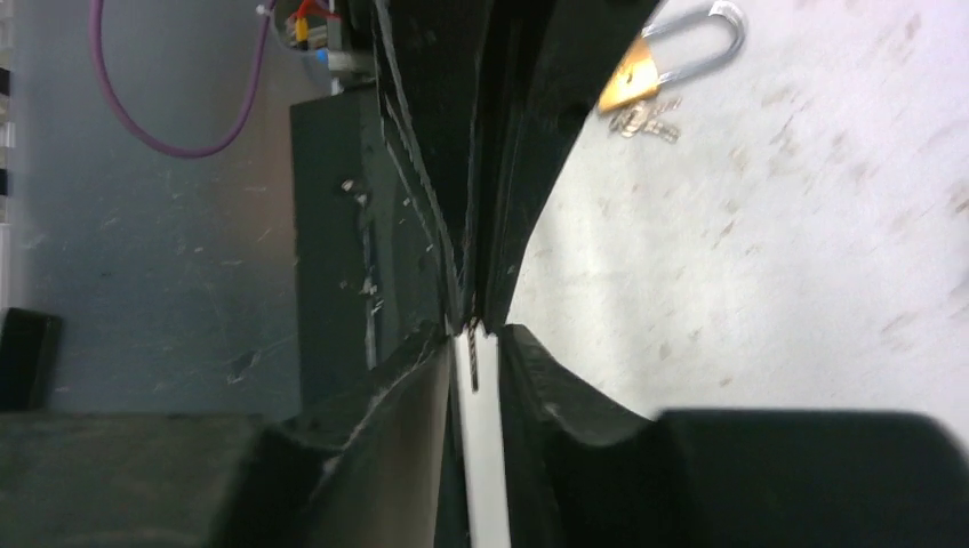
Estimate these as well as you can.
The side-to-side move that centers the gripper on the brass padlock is 4.7 inches to the right.
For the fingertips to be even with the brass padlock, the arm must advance 10.5 inches.
